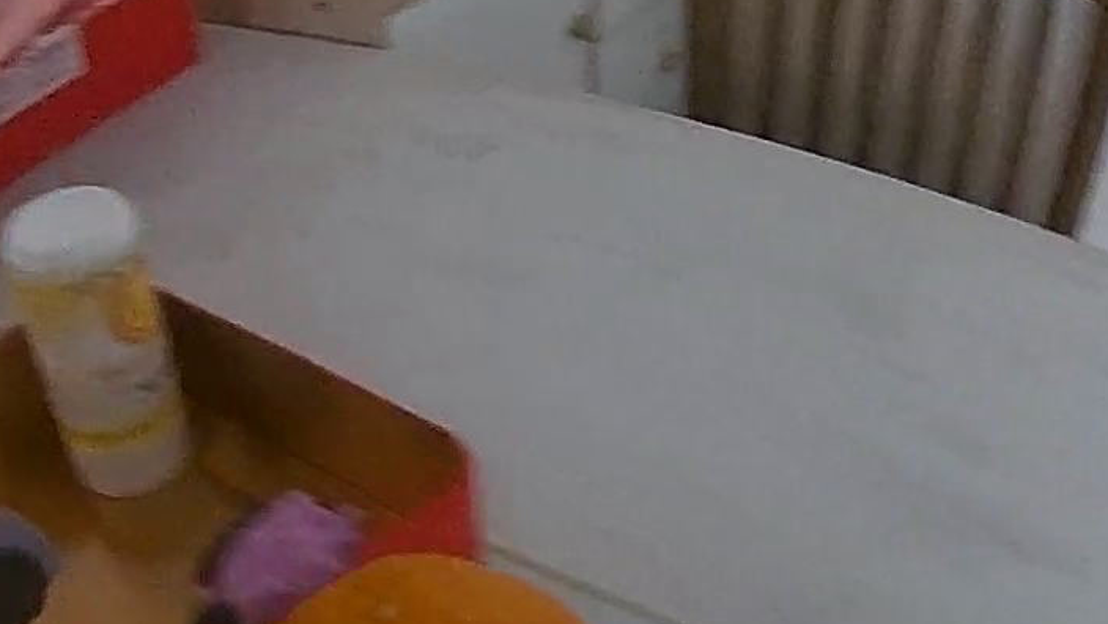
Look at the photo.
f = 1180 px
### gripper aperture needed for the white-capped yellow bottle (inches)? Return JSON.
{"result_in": 1.7}

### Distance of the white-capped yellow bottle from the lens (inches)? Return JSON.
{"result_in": 13.7}

